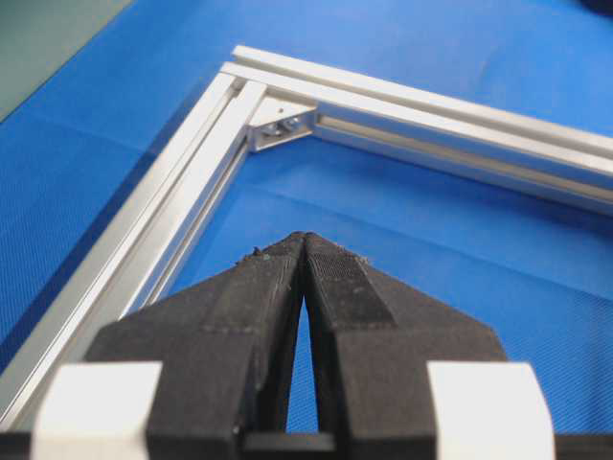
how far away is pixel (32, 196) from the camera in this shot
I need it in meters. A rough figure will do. 0.30 meters
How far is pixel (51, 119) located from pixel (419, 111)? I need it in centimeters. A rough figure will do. 20 centimeters
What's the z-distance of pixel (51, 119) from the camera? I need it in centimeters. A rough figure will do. 34 centimeters
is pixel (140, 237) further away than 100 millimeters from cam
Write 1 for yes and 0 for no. 1
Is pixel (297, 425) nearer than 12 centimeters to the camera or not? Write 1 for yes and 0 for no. 0
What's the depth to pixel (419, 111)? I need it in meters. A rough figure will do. 0.31 meters
